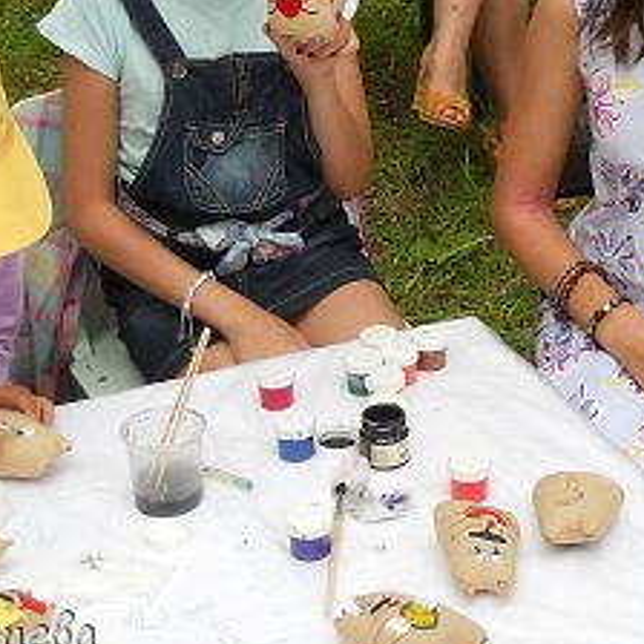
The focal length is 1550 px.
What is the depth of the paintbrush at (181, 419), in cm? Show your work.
Edge pixels: (206, 325), (153, 498)
True size across the line of sight ~ 17.9 cm
Size in pixels = sqrt((206 - 153)**2 + (498 - 325)**2) = 181 px
Distance = focal length * true size / size in pixels = 1550 * 17.9 / 181 = 153.3 cm
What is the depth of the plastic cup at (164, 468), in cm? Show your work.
Edge pixels: (164, 405), (164, 517)
True size across the line of sight ~ 11.1 cm
Size in pixels = 517 - 405 = 112 px
Distance = focal length * true size / size in pixels = 1550 * 11.1 / 112 = 153.6 cm
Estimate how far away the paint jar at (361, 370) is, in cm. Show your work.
Edge pixels: (363, 346), (363, 397)
True size across the line of sight ~ 5.7 cm
Size in pixels = 397 - 346 = 51 px
Distance = focal length * true size / size in pixels = 1550 * 5.7 / 51 = 173.2 cm
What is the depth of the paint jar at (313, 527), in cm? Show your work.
Edge pixels: (310, 500), (310, 562)
True size across the line of sight ~ 5.8 cm
Size in pixels = 562 - 500 = 62 px
Distance = focal length * true size / size in pixels = 1550 * 5.8 / 62 = 145.0 cm
